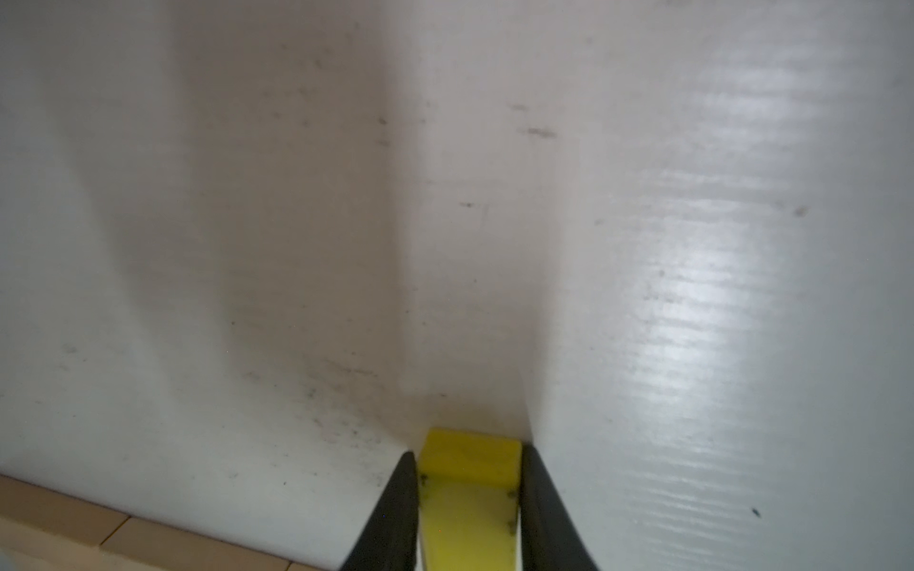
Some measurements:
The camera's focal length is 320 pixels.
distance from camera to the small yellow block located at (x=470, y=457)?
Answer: 3.5 in
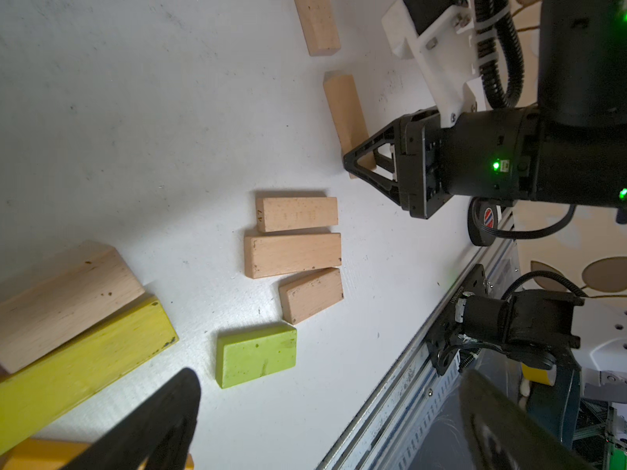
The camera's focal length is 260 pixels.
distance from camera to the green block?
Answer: 7.6 in
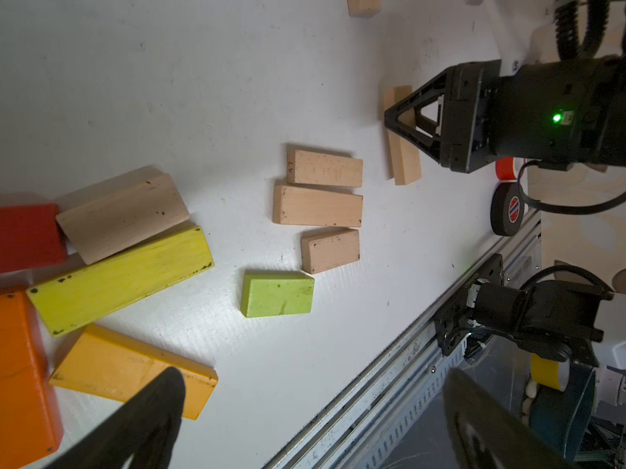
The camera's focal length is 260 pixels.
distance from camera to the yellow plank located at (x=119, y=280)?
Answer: 6.1 in
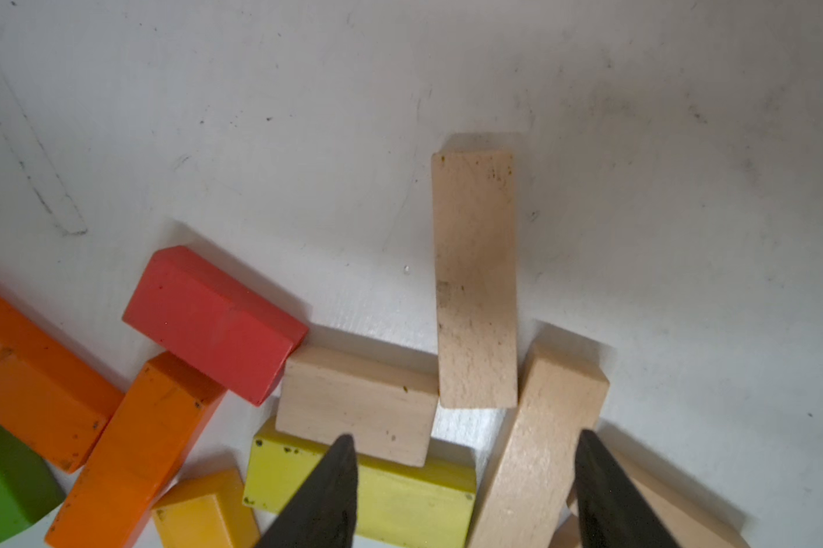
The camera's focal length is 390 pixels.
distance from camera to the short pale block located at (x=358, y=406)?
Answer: 6.1 in
